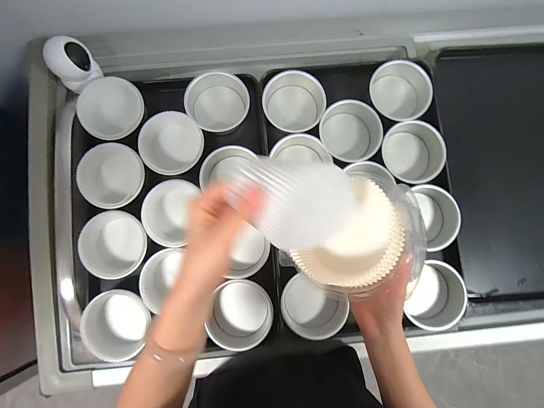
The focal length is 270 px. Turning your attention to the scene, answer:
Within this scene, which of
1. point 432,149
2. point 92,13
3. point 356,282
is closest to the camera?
point 356,282

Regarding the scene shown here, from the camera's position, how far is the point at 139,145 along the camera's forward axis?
22.93 inches

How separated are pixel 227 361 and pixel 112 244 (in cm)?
36.1

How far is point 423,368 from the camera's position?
1.342m

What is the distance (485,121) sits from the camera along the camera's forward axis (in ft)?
2.312

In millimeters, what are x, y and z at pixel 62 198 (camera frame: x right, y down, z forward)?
(-441, -12, 575)

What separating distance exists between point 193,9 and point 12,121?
0.797m

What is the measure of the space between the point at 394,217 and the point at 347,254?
7.7 centimetres

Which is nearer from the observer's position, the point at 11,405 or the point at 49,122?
the point at 49,122

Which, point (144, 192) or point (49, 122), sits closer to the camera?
point (144, 192)

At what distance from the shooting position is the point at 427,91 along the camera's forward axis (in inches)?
23.79

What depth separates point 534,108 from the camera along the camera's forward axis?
2.226ft

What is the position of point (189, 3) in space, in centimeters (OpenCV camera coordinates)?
(-34.2, -83.3, 113.3)

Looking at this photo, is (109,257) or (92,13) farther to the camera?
(92,13)

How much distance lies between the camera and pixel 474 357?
1.333 metres

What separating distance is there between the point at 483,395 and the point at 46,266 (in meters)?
1.813

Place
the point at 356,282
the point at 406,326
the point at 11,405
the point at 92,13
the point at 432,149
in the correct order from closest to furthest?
the point at 356,282
the point at 406,326
the point at 432,149
the point at 92,13
the point at 11,405

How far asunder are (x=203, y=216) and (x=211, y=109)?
45.2 cm

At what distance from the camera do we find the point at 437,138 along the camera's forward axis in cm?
60.0

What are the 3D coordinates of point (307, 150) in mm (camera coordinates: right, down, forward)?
(80, -121, 621)

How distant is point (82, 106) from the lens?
595 mm

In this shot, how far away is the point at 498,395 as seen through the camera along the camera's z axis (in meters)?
1.295

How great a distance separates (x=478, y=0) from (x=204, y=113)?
118.5 centimetres
